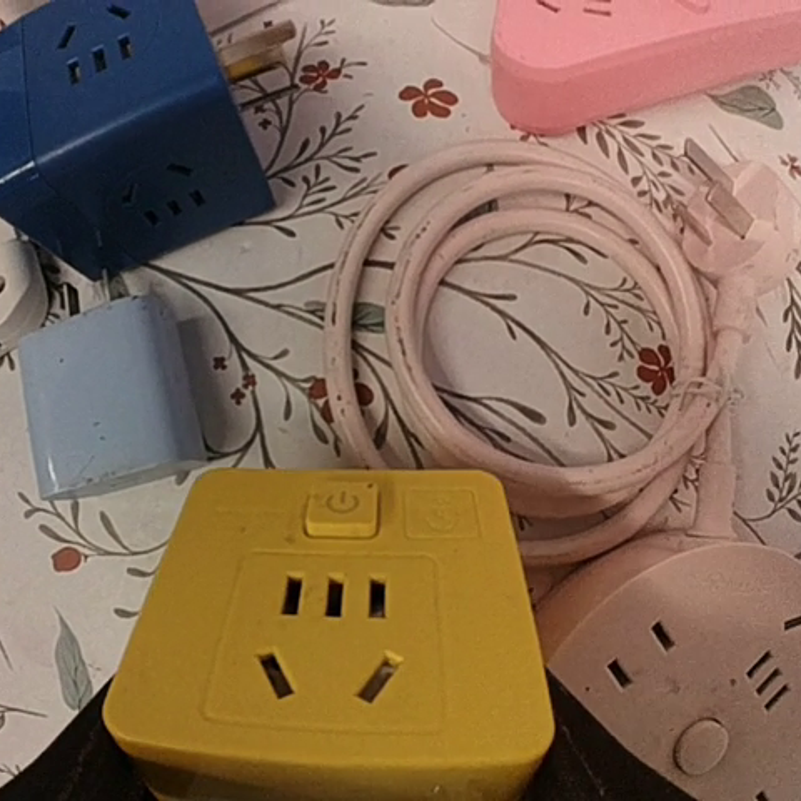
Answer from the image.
From the camera's view, which way would the round pink socket have to be slid to move it away from the gripper, right or left?
A. left B. right
Answer: B
If the yellow socket cube located at [331, 634] were shoved sideways into the round pink socket, which side of the yellow socket cube located at [331, 634] would take the hit, right or left, as the camera sees it?
A. right B. left
Answer: A
